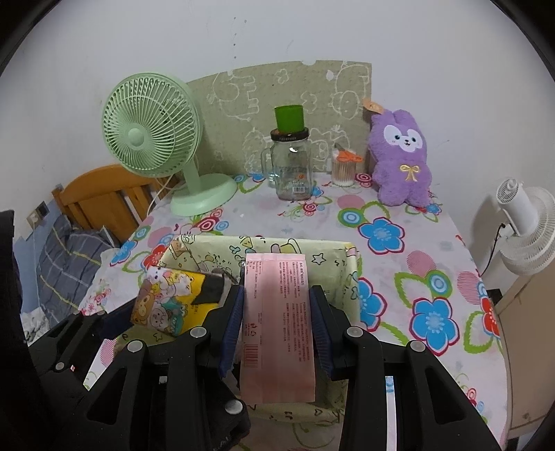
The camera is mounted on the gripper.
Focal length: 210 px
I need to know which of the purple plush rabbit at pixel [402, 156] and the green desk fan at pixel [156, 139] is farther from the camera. The purple plush rabbit is the more distant one.
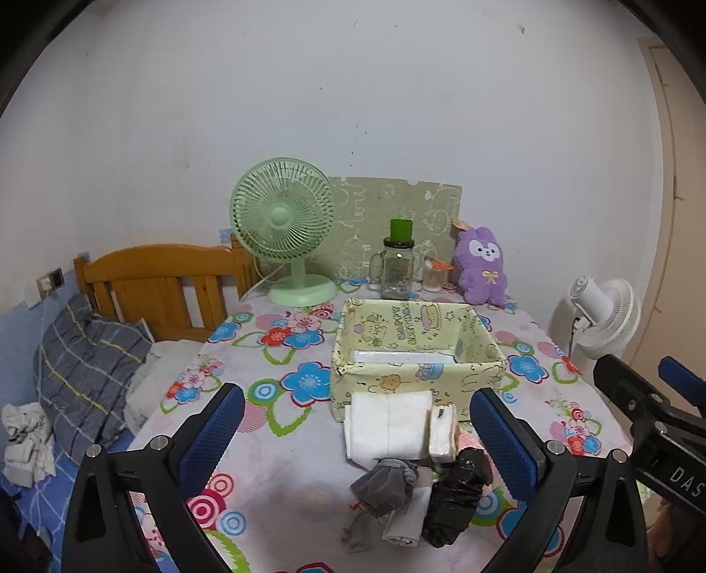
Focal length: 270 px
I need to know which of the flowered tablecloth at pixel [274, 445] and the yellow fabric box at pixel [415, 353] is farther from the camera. The yellow fabric box is the more distant one.
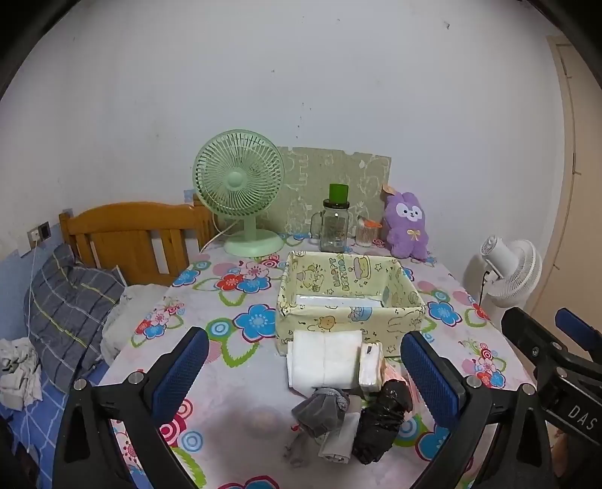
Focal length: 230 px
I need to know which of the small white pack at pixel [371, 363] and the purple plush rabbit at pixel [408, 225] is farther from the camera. The purple plush rabbit is the more distant one.
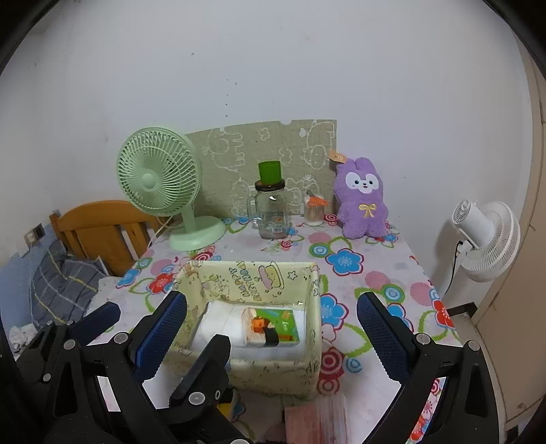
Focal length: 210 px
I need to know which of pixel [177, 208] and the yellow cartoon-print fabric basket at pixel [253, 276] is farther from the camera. Pixel [177, 208] is the more distant one.
